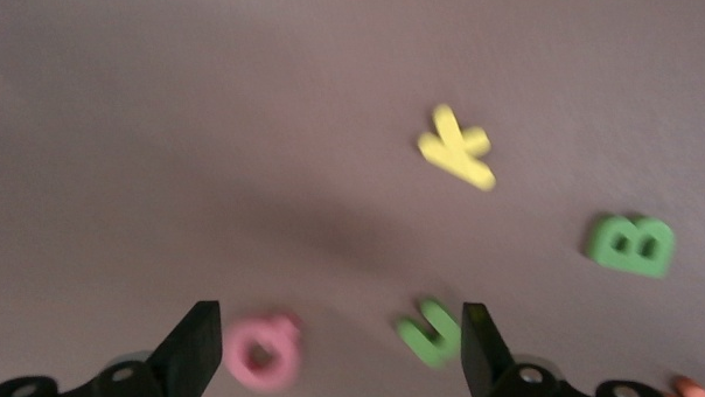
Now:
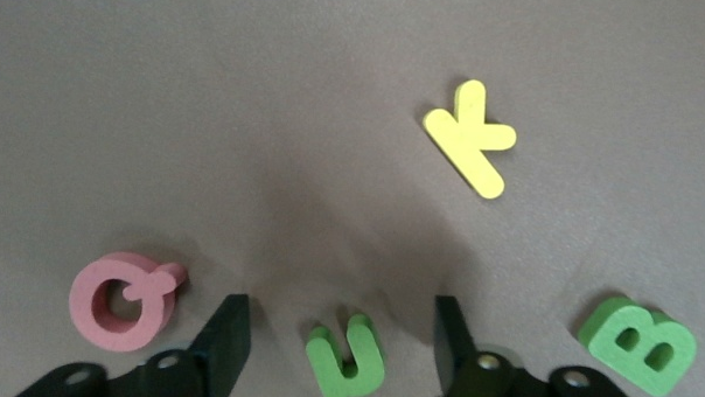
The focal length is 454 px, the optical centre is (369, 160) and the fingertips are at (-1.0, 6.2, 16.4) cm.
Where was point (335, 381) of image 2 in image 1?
[430, 351]
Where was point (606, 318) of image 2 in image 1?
[601, 235]
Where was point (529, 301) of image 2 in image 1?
[544, 245]
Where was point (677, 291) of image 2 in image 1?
[646, 196]
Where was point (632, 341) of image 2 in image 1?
[625, 245]
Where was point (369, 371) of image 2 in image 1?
[453, 338]
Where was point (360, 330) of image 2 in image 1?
[433, 309]
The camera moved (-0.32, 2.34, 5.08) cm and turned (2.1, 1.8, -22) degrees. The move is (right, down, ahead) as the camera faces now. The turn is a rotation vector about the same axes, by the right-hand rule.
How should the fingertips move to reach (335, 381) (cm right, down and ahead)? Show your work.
Match in image 1: (430, 351)
Lens distortion: small
Corrected for the turn = (430, 351) rotated by (-2.1, -1.8, 22) degrees = (337, 377)
Parallax in y = 377 − 381 = -4 px, too small to triangulate
Depth by eye ≈ 14.9 cm
Right of the camera = (x − centre x) × depth / focal length = (335 − 369) × 14.9 / 454 = -1.1 cm
Down from the camera = (y − centre y) × depth / focal length = (381 − 160) × 14.9 / 454 = 7.3 cm
From the fingertips = (right, down, depth) − fingertips = (-1.1, 7.3, 14.9) − (-1.0, 6.2, 16.4) = (-0.1, 1.1, -1.5) cm
If I closed now, would that point be between the fingertips? yes
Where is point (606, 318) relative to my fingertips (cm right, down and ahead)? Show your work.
Match in image 1: (601, 235)
Lens distortion: small
Corrected for the turn = (601, 235) rotated by (-2.1, -1.8, 22) degrees = (538, 329)
Parallax in x = 538 − 606 = -68 px
Pixels from centre = 538 − 369 = 169 px
Depth = (focal length × move right − pixels from centre × move ahead) / parallax = (454 × (-0.32) − 169 × 5.08) / (-68) = (-145.28 − 858.52) / (-68) = -1003.8 / (-68) = 14.8 cm
Right of the camera ≈ 7.9 cm
Down from the camera ≈ 5.2 cm
From the fingertips = (right, down, depth) − fingertips = (7.9, 5.2, 14.8) − (-1.0, 6.2, 16.4) = (8.9, -1.0, -1.6) cm
If I closed now, would that point be between the fingertips? no
